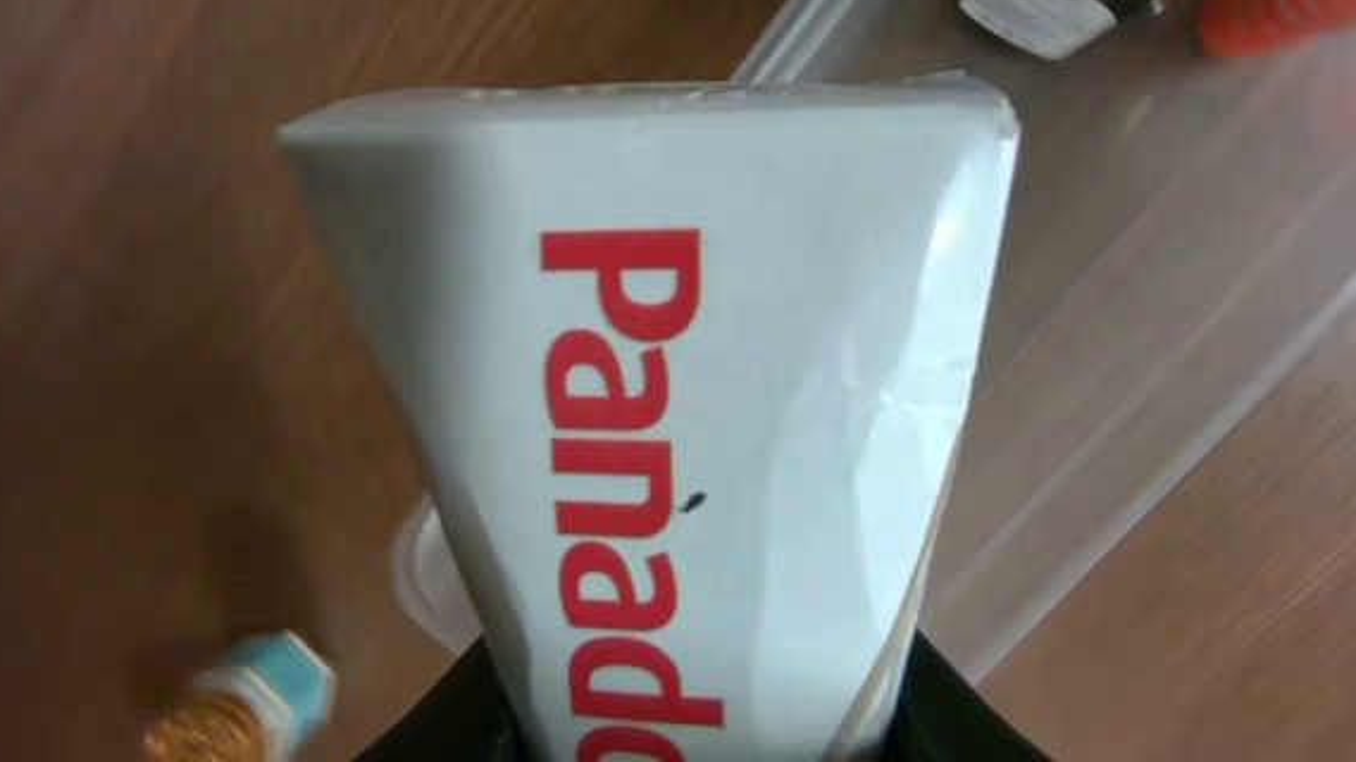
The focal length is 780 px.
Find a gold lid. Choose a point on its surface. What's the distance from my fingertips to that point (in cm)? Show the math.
Where the fingertips would meet: pixel (704, 608), depth ≈ 9.5 cm
Gold lid: pixel (208, 729), depth ≈ 28.0 cm
Ahead = object depth - fingertip depth = 28.0 - 9.5 = 18.5 cm
Right of the fingertips ≈ -18.3 cm
Down from the fingertips ≈ 11.1 cm
Straight-line distance = √(ahead² + right² + down²) = √(18.5² + (-18.3)² + 11.1²) = 28.3 cm
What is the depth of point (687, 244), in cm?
5.6
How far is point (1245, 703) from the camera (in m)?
0.285
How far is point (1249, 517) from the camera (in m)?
0.274
